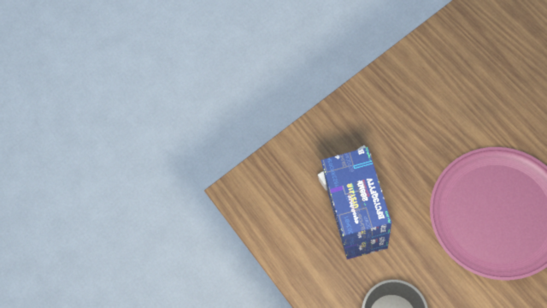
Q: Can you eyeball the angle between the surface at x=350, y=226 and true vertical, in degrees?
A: 90°.
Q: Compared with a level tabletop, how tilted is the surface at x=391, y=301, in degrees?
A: 0°.
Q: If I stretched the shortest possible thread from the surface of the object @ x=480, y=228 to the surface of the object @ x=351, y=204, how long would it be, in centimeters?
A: 7.0 cm.
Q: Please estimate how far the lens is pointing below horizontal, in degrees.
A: 70°.
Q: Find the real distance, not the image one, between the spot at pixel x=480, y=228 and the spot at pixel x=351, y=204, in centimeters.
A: 25.0 cm.
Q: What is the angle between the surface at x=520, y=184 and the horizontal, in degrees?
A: 0°.
